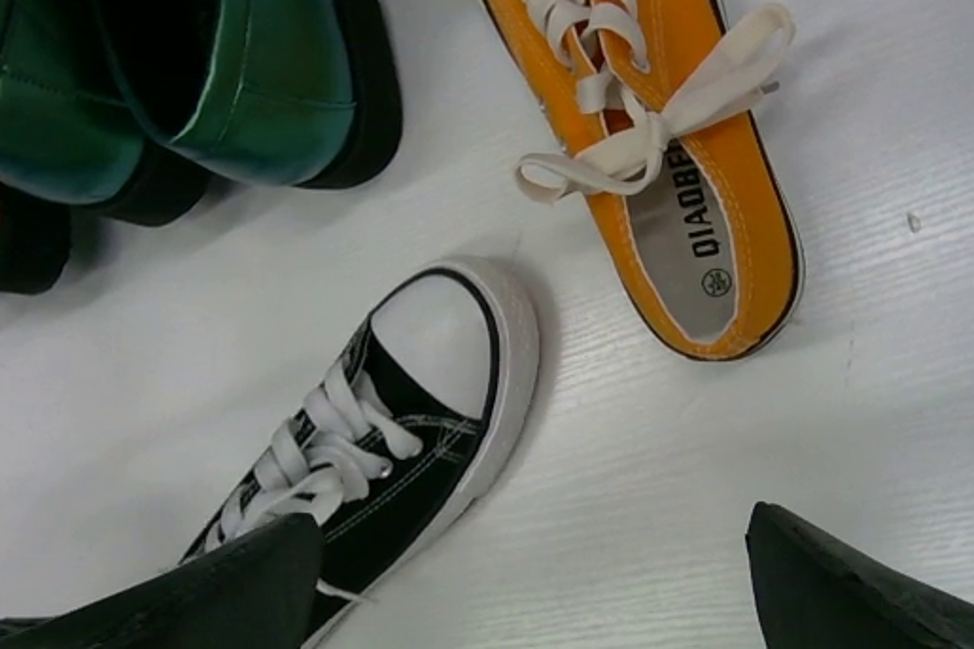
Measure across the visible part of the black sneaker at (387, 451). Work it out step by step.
Physical size ~ 8.7 cm
Edges: (313, 392), (464, 512)
Size in pixels = sqrt((464 - 313)**2 + (512 - 392)**2) = 193 px
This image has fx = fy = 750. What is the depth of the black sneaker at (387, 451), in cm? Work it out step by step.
Distance from the camera = focal length * physical size / size in pixels = 750 * 8.7 / 193 = 33.8 cm
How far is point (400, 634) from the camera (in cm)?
38.3
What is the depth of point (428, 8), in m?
0.343
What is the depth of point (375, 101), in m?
0.330
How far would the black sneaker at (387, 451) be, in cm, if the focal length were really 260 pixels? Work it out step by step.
Distance from the camera = focal length * physical size / size in pixels = 260 * 8.7 / 193 = 11.7 cm
